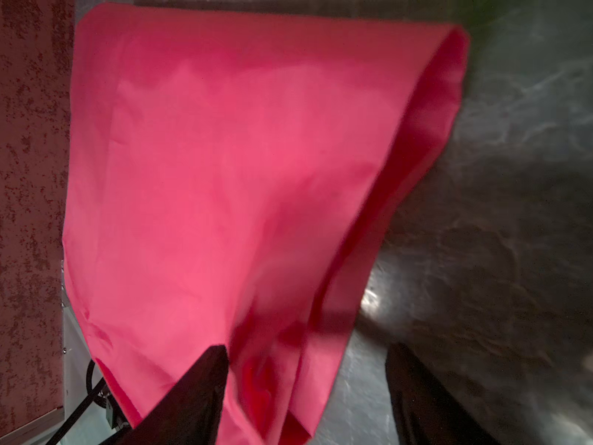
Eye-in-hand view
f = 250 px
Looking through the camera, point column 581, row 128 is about 6.6 centimetres away.
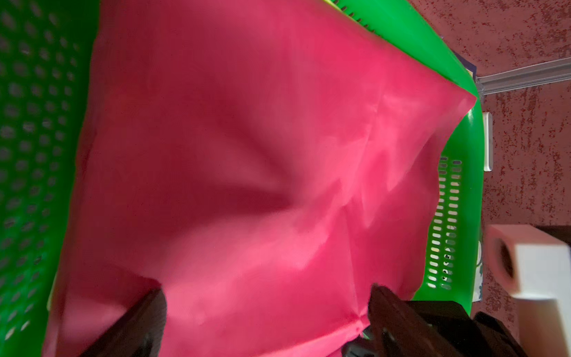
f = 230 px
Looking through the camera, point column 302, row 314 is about 13.6 centimetres away.
